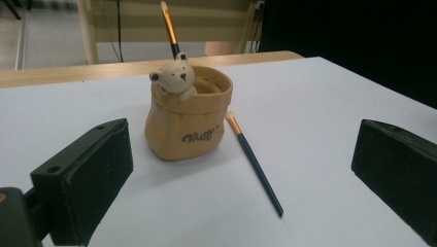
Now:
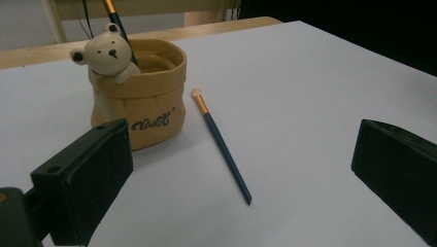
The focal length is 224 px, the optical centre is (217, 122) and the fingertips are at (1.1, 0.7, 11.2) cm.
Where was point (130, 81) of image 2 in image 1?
[190, 100]
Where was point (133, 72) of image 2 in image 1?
[193, 92]
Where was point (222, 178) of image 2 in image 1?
[255, 191]
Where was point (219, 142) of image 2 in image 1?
[252, 160]
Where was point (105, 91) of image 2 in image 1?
[168, 106]
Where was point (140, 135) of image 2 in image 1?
[187, 147]
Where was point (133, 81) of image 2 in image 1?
[192, 100]
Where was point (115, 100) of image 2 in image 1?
[174, 114]
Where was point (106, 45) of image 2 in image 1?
[178, 70]
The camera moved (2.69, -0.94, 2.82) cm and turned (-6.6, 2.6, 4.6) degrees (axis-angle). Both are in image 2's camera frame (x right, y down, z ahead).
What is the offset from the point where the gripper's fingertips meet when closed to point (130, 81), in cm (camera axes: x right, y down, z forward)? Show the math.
Match in image 1: (190, 100)
Lens distortion: small
With the camera's turn undone = (190, 100) rotated by (6.6, -2.6, -4.6) degrees = (176, 76)
Disparity in x = 176 - 130 = 46 px
Pixels from centre = 176 - 217 = -41 px
Depth = (focal length · move right - pixels from centre · move ahead) / disparity = (224 · 2.69 - (-41) · 2.82) / 46 = (602.56 - (-115.62)) / 46 = 718.18 / 46 = 15.6 cm
Right of the camera = (x - centre x) · depth / focal length = (130 - 217) · 15.6 / 224 = -6.1 cm
Down from the camera = (y - centre y) · depth / focal length = (81 - 122) · 15.6 / 224 = -2.9 cm
Offset = (right, down, depth) - fingertips = (-6.1, -2.9, 15.6) - (1.1, 0.7, 11.2) = (-7.2, -3.6, 4.4) cm
Would the fingertips close on that exact spot? no
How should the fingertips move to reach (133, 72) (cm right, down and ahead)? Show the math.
Match in image 1: (193, 92)
Lens distortion: small
With the camera's turn undone = (193, 92) rotated by (6.6, -2.6, -4.6) degrees = (179, 67)
Disparity in x = 179 - 133 = 46 px
Pixels from centre = 179 - 217 = -38 px
Depth = (focal length · move right - pixels from centre · move ahead) / disparity = (224 · 2.69 - (-38) · 2.82) / 46 = (602.56 - (-107.16)) / 46 = 709.72 / 46 = 15.4 cm
Right of the camera = (x - centre x) · depth / focal length = (133 - 217) · 15.4 / 224 = -5.8 cm
Down from the camera = (y - centre y) · depth / focal length = (72 - 122) · 15.4 / 224 = -3.4 cm
Offset = (right, down, depth) - fingertips = (-5.8, -3.4, 15.4) - (1.1, 0.7, 11.2) = (-6.9, -4.1, 4.2) cm
Would the fingertips close on that exact spot? no
